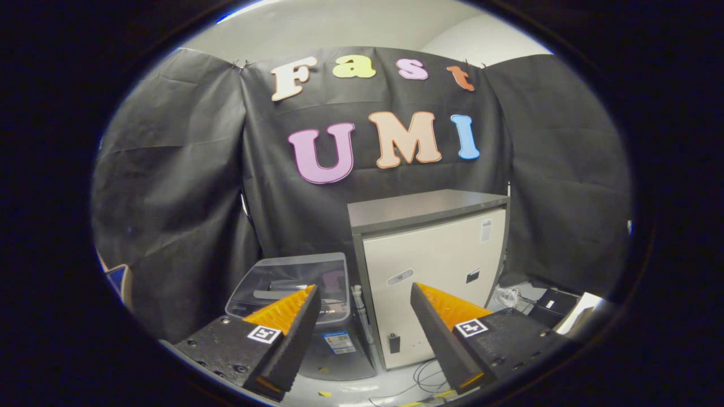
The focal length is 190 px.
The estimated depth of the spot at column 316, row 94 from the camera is 0.60m.
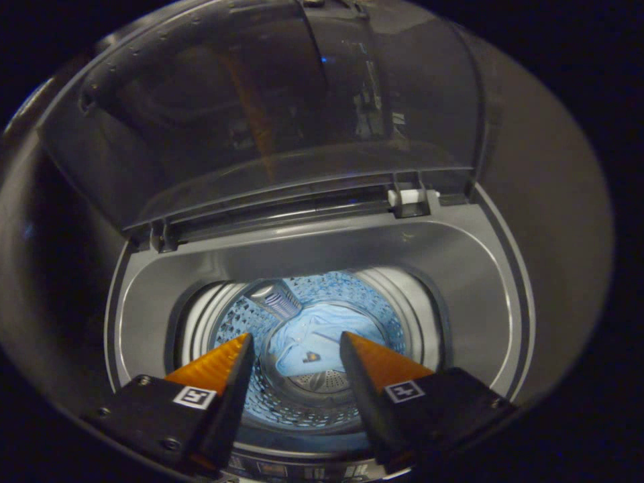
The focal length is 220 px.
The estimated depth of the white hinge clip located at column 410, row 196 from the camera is 0.15m.
